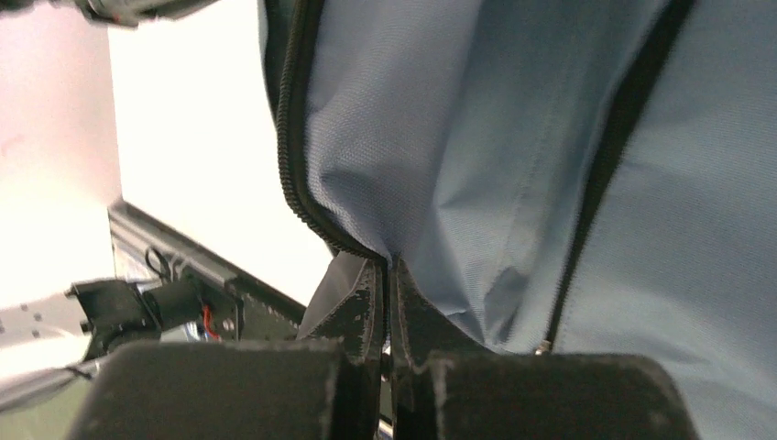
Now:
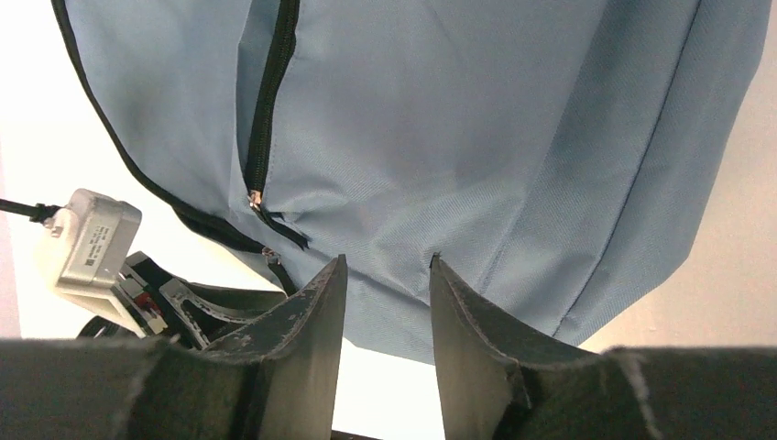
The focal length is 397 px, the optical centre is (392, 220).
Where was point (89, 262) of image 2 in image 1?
moved
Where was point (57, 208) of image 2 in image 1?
moved
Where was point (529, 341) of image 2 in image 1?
on the gripper
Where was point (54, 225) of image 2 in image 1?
moved
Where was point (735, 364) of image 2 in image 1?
on the gripper
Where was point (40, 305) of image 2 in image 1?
[138, 151]
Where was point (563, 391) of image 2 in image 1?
on the gripper
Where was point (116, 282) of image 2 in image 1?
moved
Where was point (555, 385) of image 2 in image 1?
on the gripper
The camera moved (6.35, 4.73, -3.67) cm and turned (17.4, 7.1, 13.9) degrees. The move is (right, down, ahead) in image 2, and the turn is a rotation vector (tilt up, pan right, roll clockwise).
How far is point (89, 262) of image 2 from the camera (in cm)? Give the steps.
In image 1: it moved, so can't triangulate
Estimated depth ≈ 19.6 cm
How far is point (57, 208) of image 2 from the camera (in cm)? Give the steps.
In image 1: it moved, so can't triangulate
Estimated depth ≈ 19.0 cm
